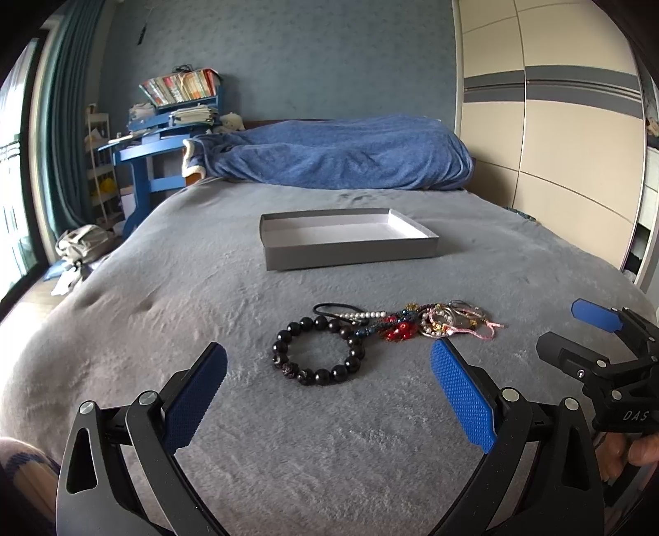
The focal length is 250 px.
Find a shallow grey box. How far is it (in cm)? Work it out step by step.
Location: (316, 237)
Opposite edges: (261, 243), (427, 229)
Size in the image = √((427 - 261)² + (243 - 229)²) = 167 px
Physical size ≈ 31.3 cm
Distance from the camera = focal length · physical size / size in the image = 250 · 31.3 / 167 = 46.9 cm
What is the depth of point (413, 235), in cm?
48.3
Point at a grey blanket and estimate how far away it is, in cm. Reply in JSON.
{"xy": [374, 453], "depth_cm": 13.5}
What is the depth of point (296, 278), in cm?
34.7
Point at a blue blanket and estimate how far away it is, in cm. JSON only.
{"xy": [390, 151], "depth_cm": 108.9}
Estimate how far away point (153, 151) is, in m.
1.169
